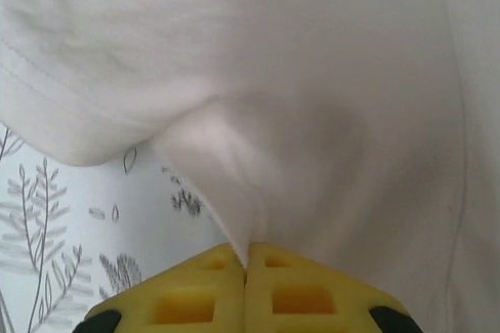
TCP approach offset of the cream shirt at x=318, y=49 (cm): 6.6
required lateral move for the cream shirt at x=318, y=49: right
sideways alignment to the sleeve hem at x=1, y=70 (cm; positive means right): -7.0
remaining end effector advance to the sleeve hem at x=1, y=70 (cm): 4.1
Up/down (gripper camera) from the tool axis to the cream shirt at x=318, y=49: up
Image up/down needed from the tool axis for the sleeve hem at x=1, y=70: up
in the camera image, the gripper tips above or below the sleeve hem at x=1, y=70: below
